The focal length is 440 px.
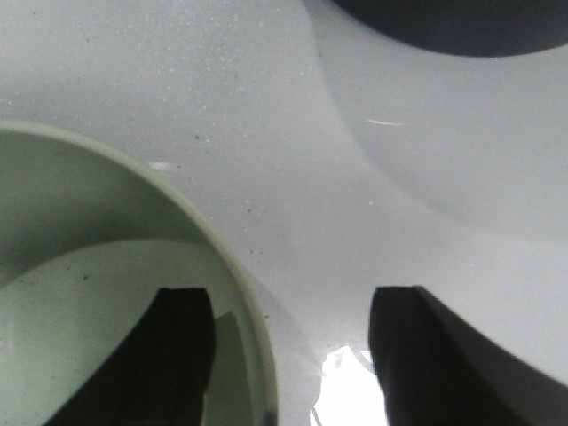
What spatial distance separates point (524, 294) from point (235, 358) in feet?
0.35

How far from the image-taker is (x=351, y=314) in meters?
0.16

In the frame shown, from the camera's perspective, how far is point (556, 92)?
6.35 inches

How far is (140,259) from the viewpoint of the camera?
0.526ft

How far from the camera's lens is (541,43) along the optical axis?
0.15 m

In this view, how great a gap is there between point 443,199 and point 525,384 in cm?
9.9

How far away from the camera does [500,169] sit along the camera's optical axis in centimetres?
16.1

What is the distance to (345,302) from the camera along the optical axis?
0.16 meters

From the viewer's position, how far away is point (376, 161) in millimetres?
161

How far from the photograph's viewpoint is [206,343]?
0.10 metres

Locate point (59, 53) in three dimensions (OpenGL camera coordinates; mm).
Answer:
(-81, 55, -162)

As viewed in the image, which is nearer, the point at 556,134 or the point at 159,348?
the point at 159,348

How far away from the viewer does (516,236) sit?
161 millimetres

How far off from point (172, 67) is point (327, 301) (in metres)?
0.10

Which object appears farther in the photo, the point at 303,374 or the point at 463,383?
the point at 303,374

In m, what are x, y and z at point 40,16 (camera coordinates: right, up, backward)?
(-0.088, 0.068, -0.162)

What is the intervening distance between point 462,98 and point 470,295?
0.07 metres

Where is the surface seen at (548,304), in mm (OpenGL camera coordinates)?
(97, -37, -161)

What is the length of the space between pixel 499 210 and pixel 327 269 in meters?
0.07

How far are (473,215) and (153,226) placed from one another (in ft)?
0.39
